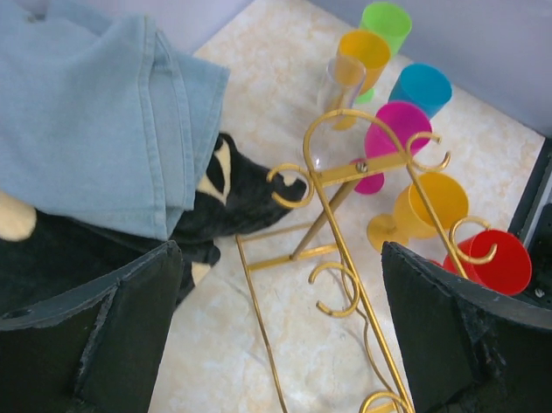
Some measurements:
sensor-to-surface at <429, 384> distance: 10.1 cm
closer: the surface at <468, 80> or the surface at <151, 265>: the surface at <151, 265>
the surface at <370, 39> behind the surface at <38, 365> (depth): 48.6 cm
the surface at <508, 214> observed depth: 63.3 cm
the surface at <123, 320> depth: 9.6 cm
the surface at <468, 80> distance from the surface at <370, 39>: 38.1 cm
